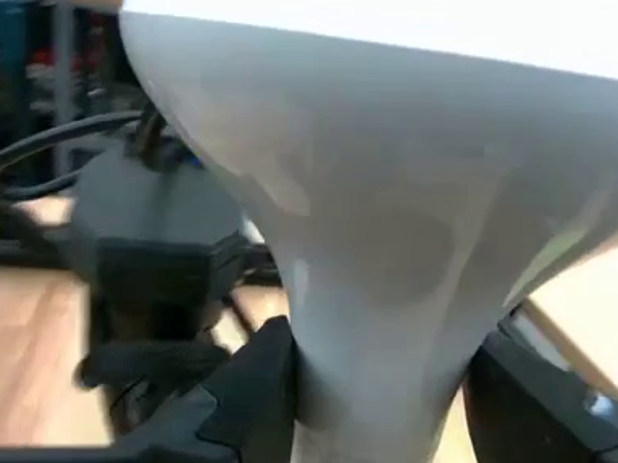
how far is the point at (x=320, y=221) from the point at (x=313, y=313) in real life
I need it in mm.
20 millimetres
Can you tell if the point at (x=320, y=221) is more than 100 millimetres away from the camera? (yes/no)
no
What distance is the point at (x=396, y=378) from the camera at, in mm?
89 millimetres
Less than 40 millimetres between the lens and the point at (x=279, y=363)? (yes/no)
no
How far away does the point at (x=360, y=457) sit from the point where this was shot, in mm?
101 millimetres
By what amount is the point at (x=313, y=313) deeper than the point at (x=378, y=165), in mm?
22 millimetres
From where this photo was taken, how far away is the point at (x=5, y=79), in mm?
2048 millimetres
